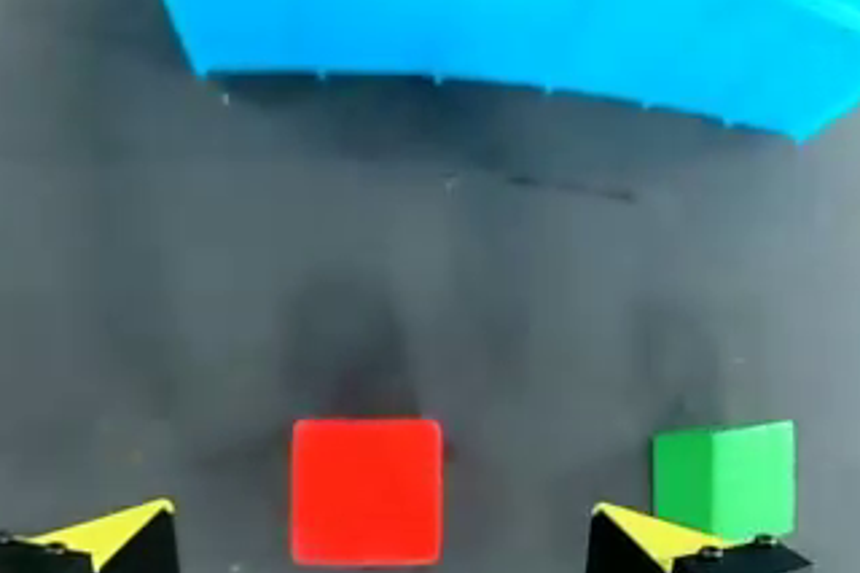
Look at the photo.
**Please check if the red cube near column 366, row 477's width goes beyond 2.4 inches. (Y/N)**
N

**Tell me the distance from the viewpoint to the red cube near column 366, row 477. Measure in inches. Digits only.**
4.3

